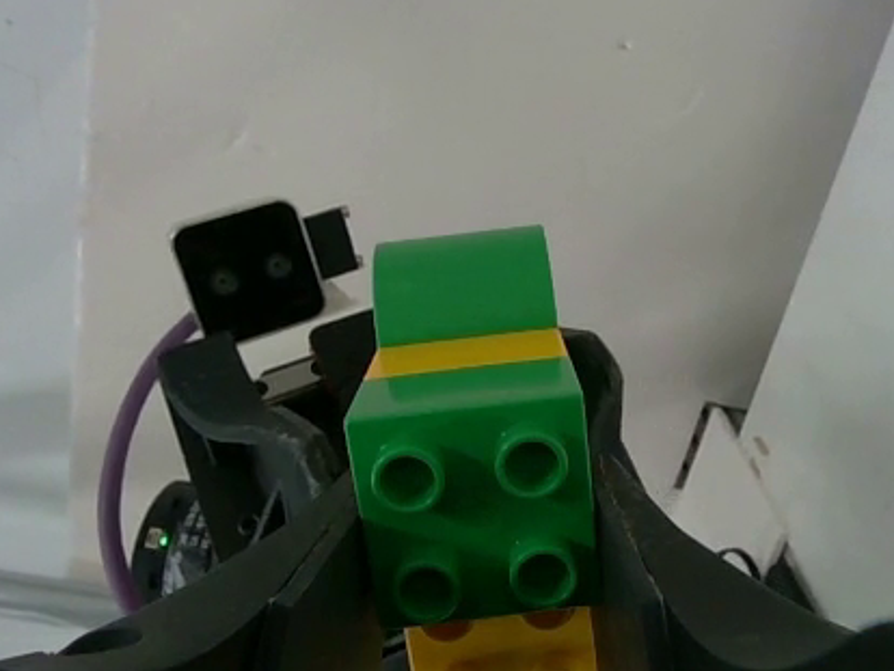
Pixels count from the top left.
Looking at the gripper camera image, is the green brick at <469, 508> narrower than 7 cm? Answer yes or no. Yes.
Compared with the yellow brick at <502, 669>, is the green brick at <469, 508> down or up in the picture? Up.
